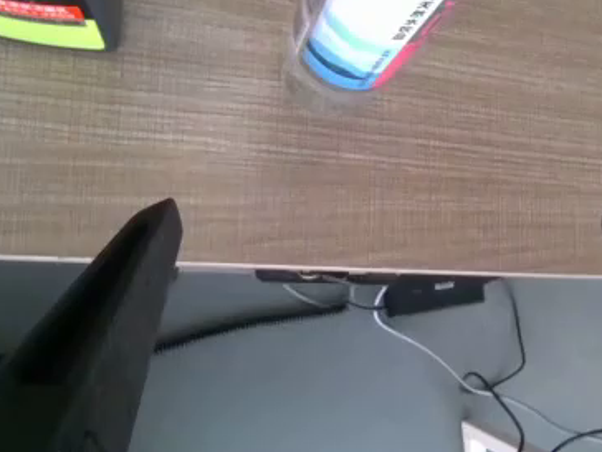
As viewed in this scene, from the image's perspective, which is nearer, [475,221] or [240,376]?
[475,221]

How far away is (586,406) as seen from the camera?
114.7 centimetres

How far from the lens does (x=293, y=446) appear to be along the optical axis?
101.7 cm

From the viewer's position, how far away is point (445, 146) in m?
0.319

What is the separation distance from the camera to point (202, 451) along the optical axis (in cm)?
98.2

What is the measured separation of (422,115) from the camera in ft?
1.046

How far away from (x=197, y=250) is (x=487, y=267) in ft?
0.554

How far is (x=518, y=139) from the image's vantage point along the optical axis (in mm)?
329

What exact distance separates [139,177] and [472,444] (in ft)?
3.318

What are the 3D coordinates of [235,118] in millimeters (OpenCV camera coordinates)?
(-35, -59, 297)

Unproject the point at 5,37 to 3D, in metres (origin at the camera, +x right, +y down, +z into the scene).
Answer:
(-0.140, -0.090, 0.268)

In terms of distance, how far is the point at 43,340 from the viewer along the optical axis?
0.080 m

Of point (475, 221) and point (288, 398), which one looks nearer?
point (475, 221)

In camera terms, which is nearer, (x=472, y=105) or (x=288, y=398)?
(x=472, y=105)

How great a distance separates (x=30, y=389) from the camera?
0.237 feet

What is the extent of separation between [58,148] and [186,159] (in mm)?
62

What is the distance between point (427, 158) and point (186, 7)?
15.9cm
